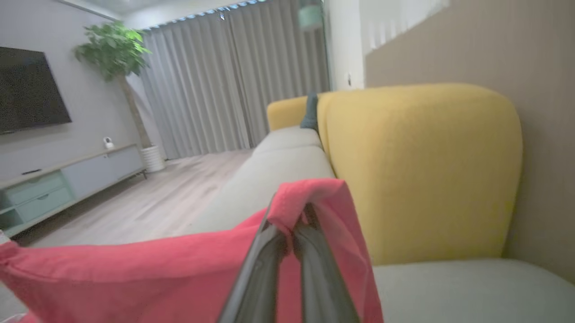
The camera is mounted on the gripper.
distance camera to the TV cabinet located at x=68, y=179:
78 in
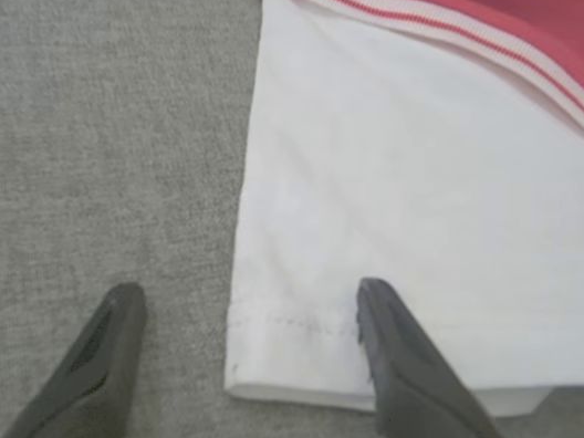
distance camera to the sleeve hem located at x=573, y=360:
4 in
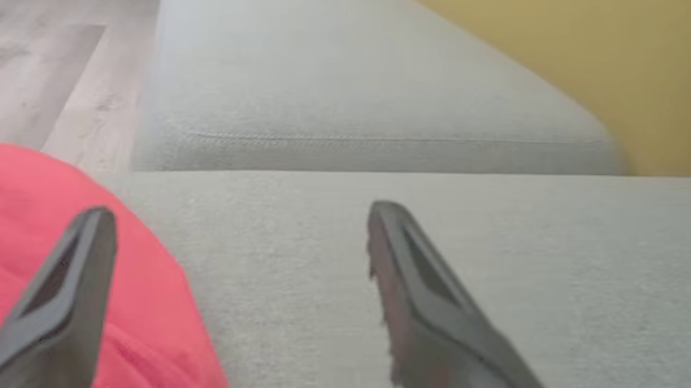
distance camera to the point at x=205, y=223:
16 in
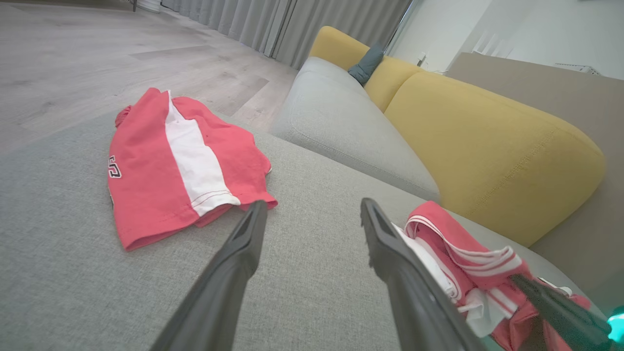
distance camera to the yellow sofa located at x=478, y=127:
31 in
